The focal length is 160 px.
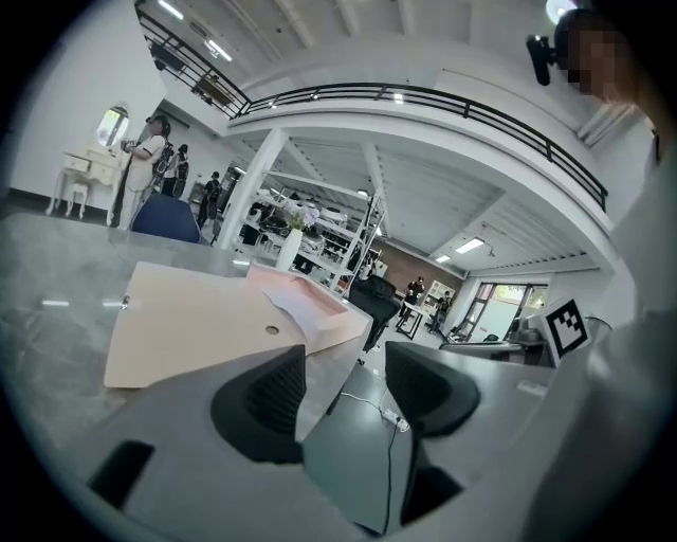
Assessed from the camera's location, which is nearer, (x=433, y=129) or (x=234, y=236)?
(x=433, y=129)

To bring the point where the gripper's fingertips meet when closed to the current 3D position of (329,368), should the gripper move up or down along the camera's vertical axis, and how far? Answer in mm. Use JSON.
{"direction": "down", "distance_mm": 141}

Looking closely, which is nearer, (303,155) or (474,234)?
(474,234)

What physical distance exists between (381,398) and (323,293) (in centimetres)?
122.0

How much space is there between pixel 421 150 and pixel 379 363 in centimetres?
276.1

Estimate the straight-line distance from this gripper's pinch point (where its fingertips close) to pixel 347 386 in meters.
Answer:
1.342

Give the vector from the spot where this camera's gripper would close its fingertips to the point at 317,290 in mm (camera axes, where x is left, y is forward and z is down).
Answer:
(89, 420, 21)

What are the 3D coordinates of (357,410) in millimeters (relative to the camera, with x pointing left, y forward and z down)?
(-105, 905, 998)

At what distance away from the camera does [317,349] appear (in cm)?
30.2

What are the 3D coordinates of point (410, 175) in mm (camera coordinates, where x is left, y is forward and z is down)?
(-1166, 2365, -1582)

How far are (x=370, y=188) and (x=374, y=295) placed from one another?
3.041 meters

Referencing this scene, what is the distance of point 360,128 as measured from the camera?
5.137 feet

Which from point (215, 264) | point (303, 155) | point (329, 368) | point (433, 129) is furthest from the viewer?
point (303, 155)

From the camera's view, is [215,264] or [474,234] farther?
[474,234]

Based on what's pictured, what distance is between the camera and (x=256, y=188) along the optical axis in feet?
7.563

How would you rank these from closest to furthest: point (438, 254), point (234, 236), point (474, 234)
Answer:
1. point (234, 236)
2. point (474, 234)
3. point (438, 254)

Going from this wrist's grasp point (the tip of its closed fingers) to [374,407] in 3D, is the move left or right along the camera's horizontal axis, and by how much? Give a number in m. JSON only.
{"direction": "right", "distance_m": 0.243}

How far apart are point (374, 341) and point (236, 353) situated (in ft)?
5.375

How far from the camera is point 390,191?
10.616 feet

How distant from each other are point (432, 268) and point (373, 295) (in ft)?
13.075

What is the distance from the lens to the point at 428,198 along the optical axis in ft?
8.953

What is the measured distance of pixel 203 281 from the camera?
31.8 centimetres

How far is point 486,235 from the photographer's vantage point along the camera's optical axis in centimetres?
261.6

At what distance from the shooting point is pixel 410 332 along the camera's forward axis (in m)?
3.885

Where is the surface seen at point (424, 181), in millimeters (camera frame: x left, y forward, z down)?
(-1388, 2322, -1463)

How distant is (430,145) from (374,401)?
8.067 feet

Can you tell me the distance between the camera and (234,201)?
2.248m
